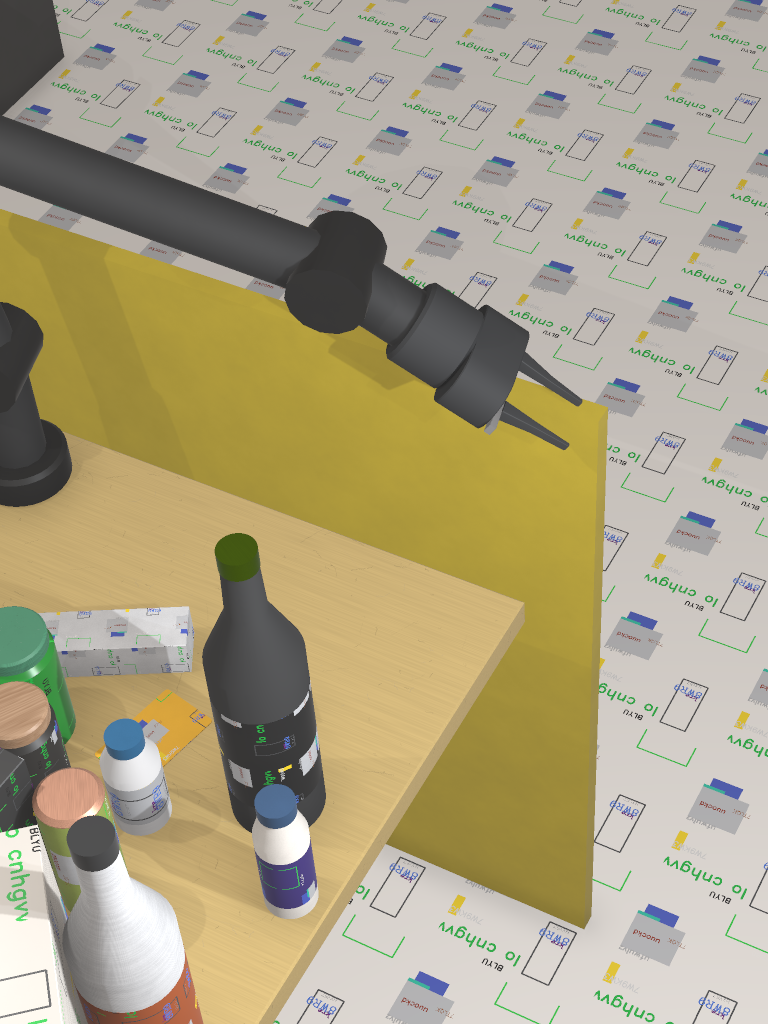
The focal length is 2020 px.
### Please identify which of the point at 95,380 and the bottle at pixel 284,853 is nearest the camera. Use a full sentence.
Between the bottle at pixel 284,853 and the point at 95,380, the nearer to the camera turns out to be the bottle at pixel 284,853.

### Please identify which of the point at 100,814 and the point at 752,689 is nearest the camera. Use a full sentence.
Between the point at 752,689 and the point at 100,814, the nearer to the camera turns out to be the point at 100,814.

### Please identify which of the point at 246,257 and the point at 116,145 is nearest the camera. Use a full sentence.
Between the point at 116,145 and the point at 246,257, the nearer to the camera turns out to be the point at 246,257.

### Please identify which of the point at 619,924 and the point at 59,744 is nearest the camera. Use a full sentence.
Between the point at 59,744 and the point at 619,924, the nearer to the camera turns out to be the point at 59,744.

